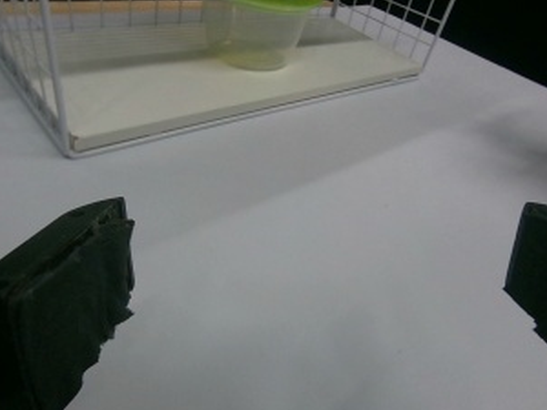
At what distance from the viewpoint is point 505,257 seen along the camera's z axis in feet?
0.817

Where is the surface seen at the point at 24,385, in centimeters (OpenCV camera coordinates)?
(-3.6, 2.6, 5.8)

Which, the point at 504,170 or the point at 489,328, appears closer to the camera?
the point at 489,328

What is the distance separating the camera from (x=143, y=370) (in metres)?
0.156

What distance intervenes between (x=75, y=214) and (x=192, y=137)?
0.680 ft

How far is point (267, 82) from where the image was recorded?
0.341 m

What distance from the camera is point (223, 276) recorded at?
0.648 feet

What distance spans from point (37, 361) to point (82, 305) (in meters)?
0.012

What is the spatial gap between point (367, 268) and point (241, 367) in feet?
0.300

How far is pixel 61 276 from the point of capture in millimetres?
64

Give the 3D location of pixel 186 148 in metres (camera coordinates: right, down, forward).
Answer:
(-0.059, -0.039, 0.271)

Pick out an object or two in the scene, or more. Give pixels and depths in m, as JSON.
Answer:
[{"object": "tub", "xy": [258, 24], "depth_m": 0.318}]

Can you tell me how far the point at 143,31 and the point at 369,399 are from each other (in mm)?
355

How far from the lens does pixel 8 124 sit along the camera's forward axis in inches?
9.95

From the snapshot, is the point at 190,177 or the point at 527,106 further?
the point at 527,106

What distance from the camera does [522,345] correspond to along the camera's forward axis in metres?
0.200

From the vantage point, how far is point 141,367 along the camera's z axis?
0.513ft

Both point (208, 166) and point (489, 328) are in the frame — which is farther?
point (208, 166)
